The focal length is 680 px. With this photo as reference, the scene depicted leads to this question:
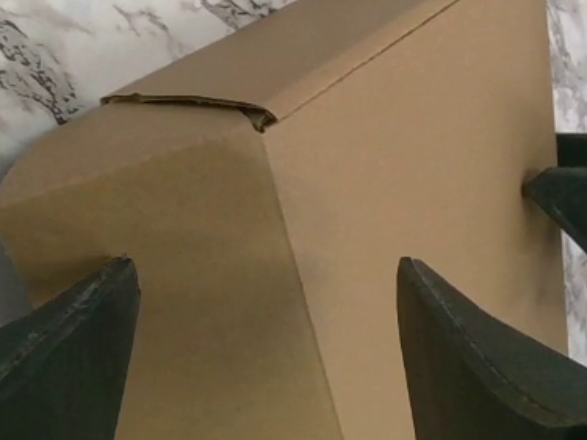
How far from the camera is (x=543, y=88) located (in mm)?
282

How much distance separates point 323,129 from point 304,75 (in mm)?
14

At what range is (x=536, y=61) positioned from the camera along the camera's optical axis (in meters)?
0.271

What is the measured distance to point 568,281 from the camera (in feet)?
1.840

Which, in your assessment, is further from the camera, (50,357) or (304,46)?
(304,46)

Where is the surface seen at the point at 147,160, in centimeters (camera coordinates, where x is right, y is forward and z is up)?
(-3.1, 14.3, 1.3)

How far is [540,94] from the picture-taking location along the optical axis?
0.920ft

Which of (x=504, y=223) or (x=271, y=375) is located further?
(x=504, y=223)

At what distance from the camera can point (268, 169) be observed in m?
0.148

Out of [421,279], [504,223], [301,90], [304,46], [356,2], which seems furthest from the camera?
[504,223]

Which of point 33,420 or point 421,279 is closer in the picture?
point 33,420

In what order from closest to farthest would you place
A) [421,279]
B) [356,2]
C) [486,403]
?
[486,403], [421,279], [356,2]

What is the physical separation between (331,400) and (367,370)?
1.7cm

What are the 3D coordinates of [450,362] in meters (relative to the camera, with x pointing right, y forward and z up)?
(0.023, 0.099, -0.021)

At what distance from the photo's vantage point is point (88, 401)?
0.113 meters

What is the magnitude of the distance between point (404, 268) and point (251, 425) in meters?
0.067

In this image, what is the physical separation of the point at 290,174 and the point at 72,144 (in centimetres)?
5.4

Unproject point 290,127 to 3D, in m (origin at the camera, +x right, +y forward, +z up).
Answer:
(-0.001, 0.152, 0.021)

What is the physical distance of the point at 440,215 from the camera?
21.8 centimetres

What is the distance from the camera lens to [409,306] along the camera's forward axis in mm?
129

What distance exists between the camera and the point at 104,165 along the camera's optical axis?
0.477 ft

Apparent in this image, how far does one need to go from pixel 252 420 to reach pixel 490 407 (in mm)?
106

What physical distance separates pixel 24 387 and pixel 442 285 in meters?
0.073
